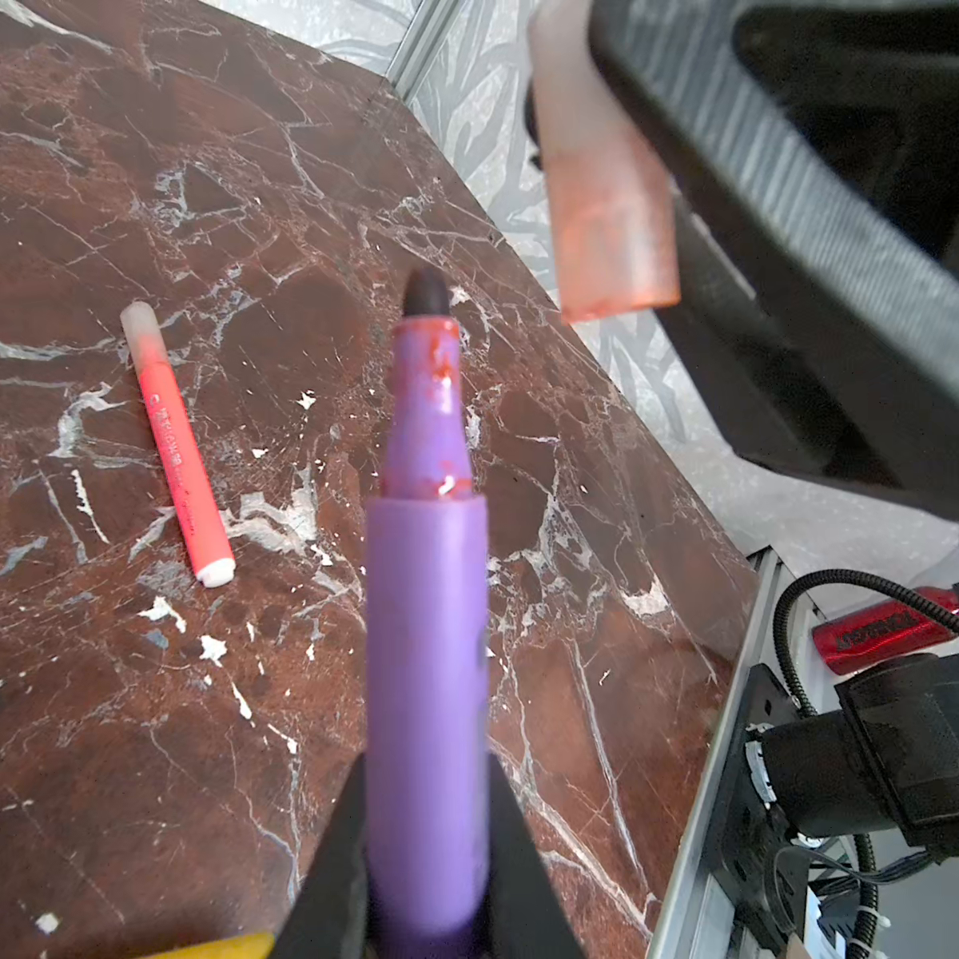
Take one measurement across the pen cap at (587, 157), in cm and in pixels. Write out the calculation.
Physical size ~ 1.3 cm
Opposite edges: (539, 165), (652, 147)
Size in pixels = sqrt((652 - 539)**2 + (165 - 147)**2) = 114 px
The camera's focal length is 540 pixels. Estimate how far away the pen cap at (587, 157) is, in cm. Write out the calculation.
Depth = focal length * physical size / size in pixels = 540 * 1.3 / 114 = 6.2 cm
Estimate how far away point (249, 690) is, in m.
0.208
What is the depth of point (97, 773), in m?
0.169
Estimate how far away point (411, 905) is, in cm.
6.2
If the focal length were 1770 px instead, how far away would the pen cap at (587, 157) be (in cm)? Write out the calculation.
Depth = focal length * physical size / size in pixels = 1770 * 1.3 / 114 = 20.2 cm
